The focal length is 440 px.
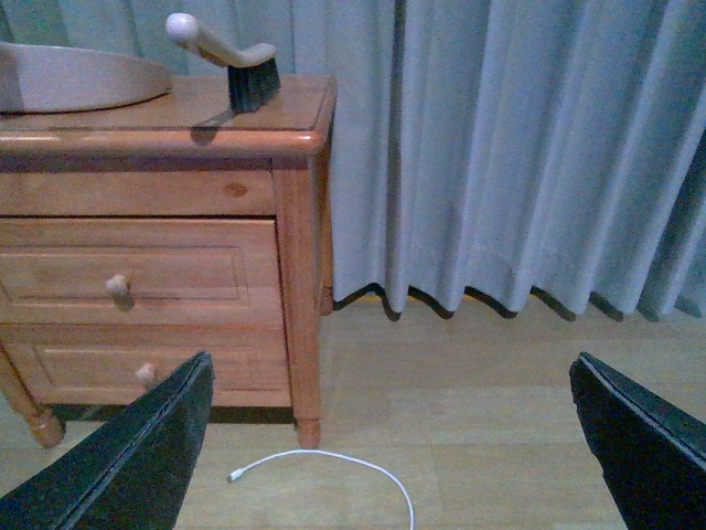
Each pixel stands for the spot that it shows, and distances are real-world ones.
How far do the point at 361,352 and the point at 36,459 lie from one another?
1.819 ft

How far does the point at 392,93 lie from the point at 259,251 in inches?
16.46

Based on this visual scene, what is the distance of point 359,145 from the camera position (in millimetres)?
799

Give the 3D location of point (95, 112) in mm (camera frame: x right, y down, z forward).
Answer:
(-297, -182, 502)

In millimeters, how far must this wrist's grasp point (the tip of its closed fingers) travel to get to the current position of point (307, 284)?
406

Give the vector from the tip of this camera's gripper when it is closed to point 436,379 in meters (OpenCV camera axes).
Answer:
(0.149, 0.183, 0.728)

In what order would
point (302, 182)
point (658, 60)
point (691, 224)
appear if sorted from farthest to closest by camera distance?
point (691, 224) → point (658, 60) → point (302, 182)

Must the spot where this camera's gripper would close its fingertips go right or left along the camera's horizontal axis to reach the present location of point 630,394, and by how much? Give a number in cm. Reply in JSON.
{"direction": "right", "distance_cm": 4.5}

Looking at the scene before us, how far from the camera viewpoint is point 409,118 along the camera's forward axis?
72.6 centimetres

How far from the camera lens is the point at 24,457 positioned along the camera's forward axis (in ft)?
2.153

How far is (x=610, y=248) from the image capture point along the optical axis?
918 mm

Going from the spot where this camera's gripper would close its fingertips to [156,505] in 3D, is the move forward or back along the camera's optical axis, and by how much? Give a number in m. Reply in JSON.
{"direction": "back", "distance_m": 0.022}

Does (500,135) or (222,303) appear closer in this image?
(222,303)

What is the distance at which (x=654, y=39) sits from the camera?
0.666m

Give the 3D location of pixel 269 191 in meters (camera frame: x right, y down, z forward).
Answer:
(-0.087, -0.082, 0.456)

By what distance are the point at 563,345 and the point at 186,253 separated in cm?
76.0

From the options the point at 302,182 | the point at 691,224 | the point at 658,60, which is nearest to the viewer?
the point at 302,182

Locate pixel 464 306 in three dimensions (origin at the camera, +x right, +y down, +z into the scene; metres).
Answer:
(0.256, 0.083, 1.008)

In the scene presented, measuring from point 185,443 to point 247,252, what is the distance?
16.23 inches

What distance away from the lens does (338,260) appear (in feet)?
3.075

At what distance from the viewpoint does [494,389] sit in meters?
0.811

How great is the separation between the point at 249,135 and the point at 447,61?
44.9 centimetres

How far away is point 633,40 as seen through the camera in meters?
0.686

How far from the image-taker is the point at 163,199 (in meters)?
0.453

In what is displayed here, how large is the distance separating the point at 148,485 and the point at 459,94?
774mm

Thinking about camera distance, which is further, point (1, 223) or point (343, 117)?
point (343, 117)

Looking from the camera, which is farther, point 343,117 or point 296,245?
point 343,117
